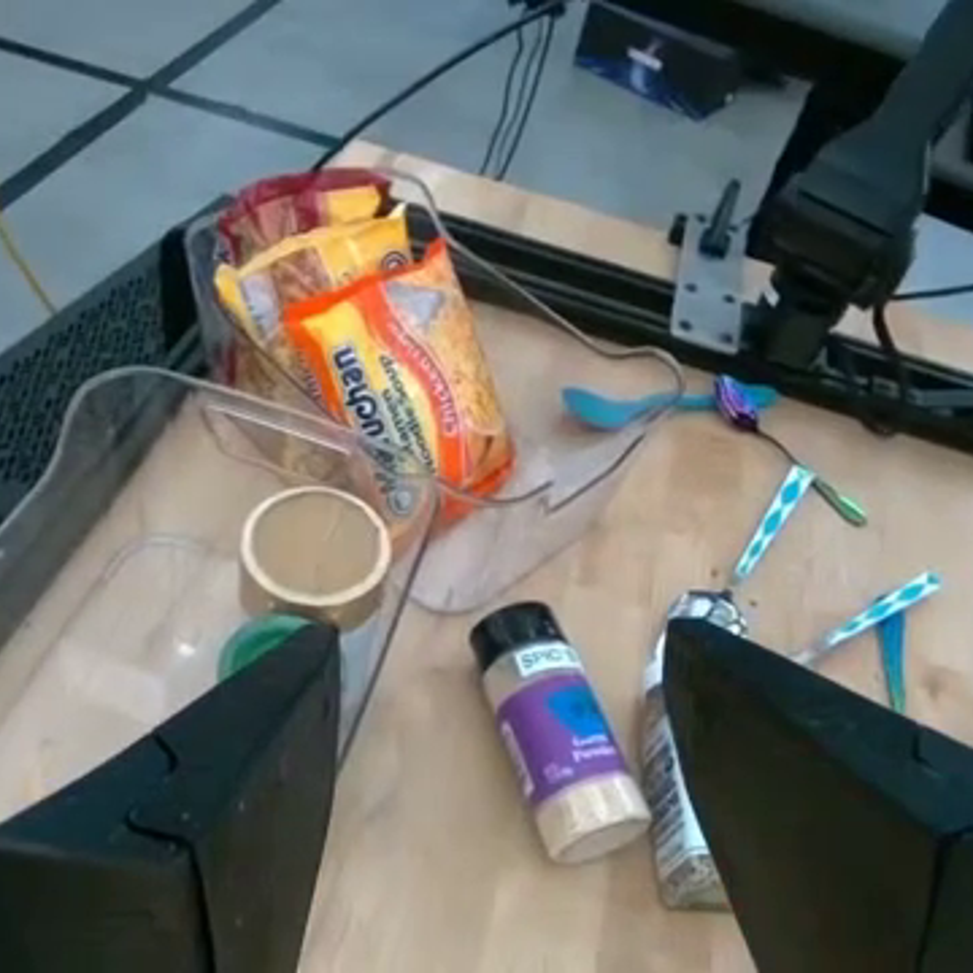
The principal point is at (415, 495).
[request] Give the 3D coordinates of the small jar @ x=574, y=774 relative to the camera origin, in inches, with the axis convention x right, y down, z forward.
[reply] (2.6, 4.6, 14.4)
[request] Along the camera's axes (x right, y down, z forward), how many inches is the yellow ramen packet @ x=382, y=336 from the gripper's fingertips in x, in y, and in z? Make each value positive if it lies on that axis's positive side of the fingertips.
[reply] (-1.1, -4.0, 13.7)
